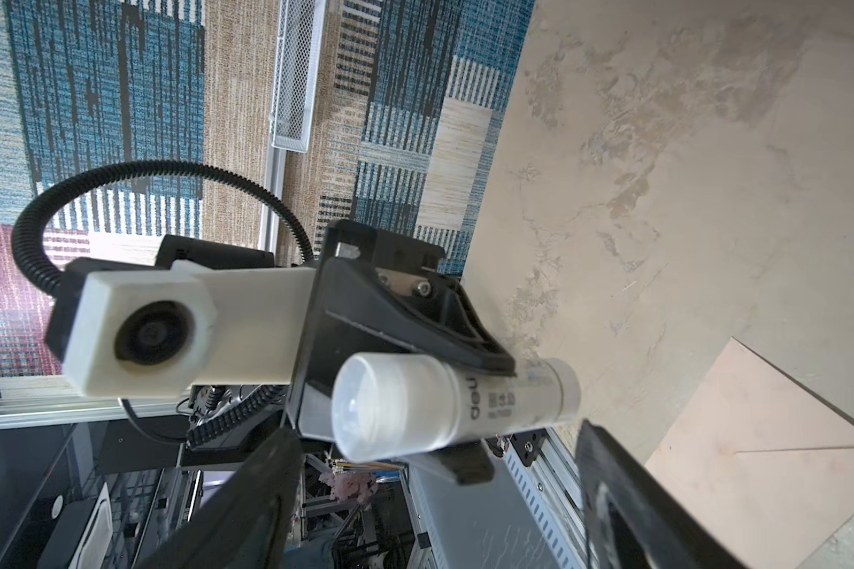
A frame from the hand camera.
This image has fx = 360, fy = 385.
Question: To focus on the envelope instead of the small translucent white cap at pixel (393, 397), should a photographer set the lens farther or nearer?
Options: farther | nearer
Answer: farther

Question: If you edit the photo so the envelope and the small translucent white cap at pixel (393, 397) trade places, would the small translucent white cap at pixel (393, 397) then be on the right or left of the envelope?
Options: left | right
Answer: right

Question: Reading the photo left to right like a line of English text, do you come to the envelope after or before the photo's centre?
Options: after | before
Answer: after

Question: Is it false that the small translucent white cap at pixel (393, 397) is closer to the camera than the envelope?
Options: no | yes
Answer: no

